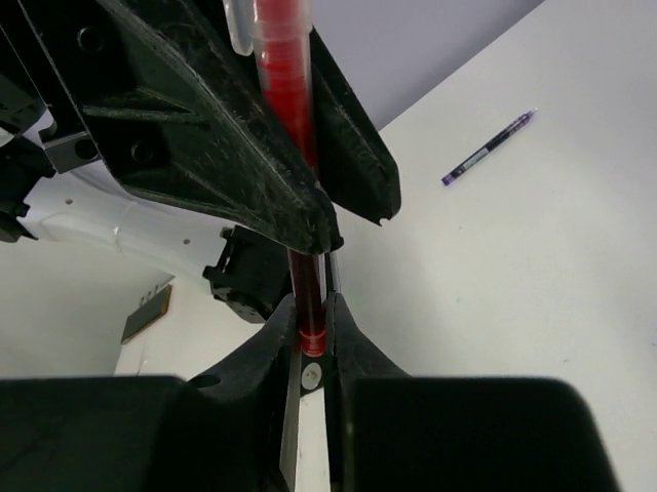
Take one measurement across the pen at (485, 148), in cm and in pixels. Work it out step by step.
Actual size ≈ 12.1 cm
Edge pixels: (444, 182), (536, 109)
Size in the image = sqrt((536 - 444)^2 + (182 - 109)^2) = 117 px
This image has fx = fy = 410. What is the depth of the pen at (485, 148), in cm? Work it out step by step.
Depth = focal length * actual size / size in the image = 410 * 12.1 / 117 = 42.4 cm
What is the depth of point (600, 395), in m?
0.265
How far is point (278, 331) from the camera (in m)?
0.103
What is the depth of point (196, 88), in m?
0.083
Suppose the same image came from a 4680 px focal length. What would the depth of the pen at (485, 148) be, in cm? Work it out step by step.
Depth = focal length * actual size / size in the image = 4680 * 12.1 / 117 = 484.0 cm
